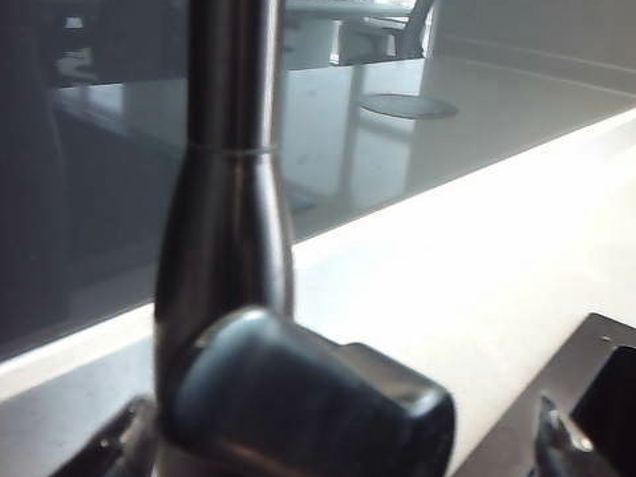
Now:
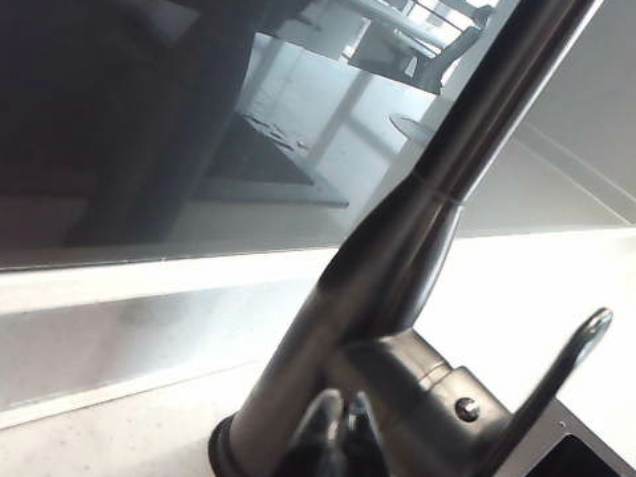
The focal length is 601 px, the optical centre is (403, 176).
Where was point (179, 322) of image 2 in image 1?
[64, 416]
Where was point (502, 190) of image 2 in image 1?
[460, 120]
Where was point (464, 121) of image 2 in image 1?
[210, 51]
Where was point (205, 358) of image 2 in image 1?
hidden
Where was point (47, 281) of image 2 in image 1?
out of view
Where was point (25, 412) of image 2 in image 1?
out of view
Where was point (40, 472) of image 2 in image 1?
out of view
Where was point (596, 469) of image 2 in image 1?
out of view
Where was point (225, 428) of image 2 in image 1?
out of view
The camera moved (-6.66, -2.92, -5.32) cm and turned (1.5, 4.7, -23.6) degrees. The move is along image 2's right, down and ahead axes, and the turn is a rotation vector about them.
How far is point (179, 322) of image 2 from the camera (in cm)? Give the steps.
In image 1: (64, 416)
Lens distortion: small
Corrected for the turn = (64, 416) rotated by (-1.5, -4.7, 23.6) degrees = (-84, 271)
Parallax in x = -84 − 179 = -263 px
Pixels from centre = -84 − 403 = -487 px
Depth = (focal length × move right − pixels from centre × move ahead) ÷ parallax = (601 × (-6.66) − (-487) × (-5.32)) ÷ (-263) = (-4002.66 − 2590.84) ÷ (-263) = -6593.5 ÷ (-263) = 25.1 cm
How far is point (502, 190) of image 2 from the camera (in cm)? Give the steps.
In image 1: (460, 120)
Lens distortion: small
Corrected for the turn = (460, 120) rotated by (-1.5, -4.7, 23.6) degrees = (426, 153)
Parallax in x = 426 − 502 = -76 px
Pixels from centre = 426 − 403 = 23 px
Depth = (focal length × move right − pixels from centre × move ahead) ÷ parallax = (601 × (-6.66) − 23 × (-5.32)) ÷ (-76) = (-4002.66 − (-122.36)) ÷ (-76) = -3880.3 ÷ (-76) = 51.1 cm
